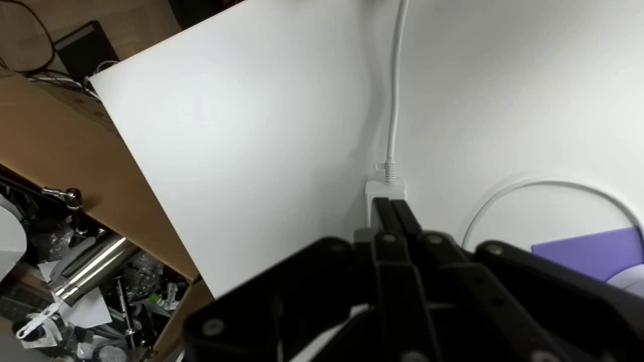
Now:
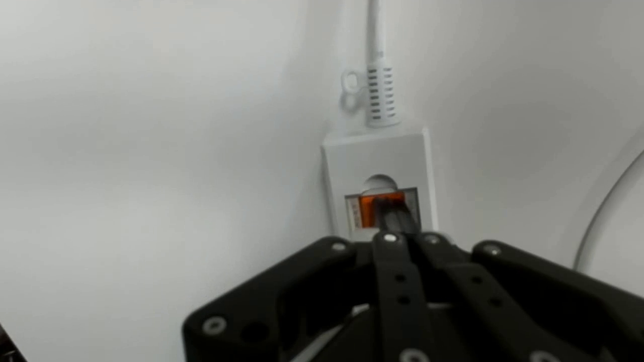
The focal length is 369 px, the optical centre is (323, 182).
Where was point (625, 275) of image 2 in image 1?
hidden
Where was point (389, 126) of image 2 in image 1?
[392, 185]
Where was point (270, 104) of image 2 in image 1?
[341, 167]
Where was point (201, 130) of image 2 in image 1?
[308, 175]
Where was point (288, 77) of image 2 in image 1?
[350, 158]
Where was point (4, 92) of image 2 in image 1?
[216, 152]
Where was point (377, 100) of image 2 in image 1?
[388, 175]
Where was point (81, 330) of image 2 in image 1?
[235, 261]
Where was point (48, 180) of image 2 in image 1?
[230, 191]
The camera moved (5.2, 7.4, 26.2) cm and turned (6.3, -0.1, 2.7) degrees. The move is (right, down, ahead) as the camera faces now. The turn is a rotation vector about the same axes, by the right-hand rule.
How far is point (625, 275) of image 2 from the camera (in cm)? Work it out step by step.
In image 1: hidden, so can't triangulate
Depth ≈ 19.9 cm
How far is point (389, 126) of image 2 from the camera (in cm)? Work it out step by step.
In image 1: (392, 185)
Lens distortion: small
With the camera's turn undone = (392, 185) rotated by (-6.3, 0.1, -2.7) degrees = (394, 222)
Disparity in y = 222 − 126 = 96 px
Pixels from centre = 222 − 182 = 40 px
Depth = (focal length × move down − pixels from centre × move ahead) / disparity = (369 × 7.4 − 40 × 26.2) / 96 = (2730.6 − 1048) / 96 = 1682.6 / 96 = 17.5 cm
